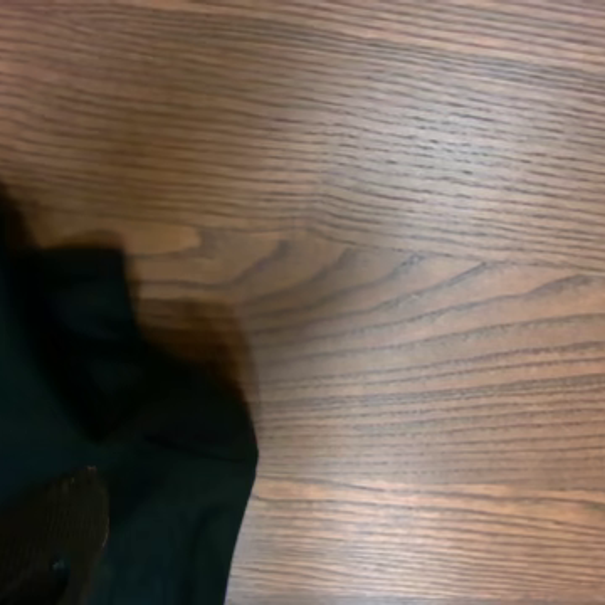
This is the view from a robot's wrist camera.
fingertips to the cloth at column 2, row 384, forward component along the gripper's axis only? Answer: 11.8 centimetres.
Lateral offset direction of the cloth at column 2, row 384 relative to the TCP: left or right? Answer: Left.
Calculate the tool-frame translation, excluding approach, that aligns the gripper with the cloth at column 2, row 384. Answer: Left 15.3 centimetres, down 5.8 centimetres.
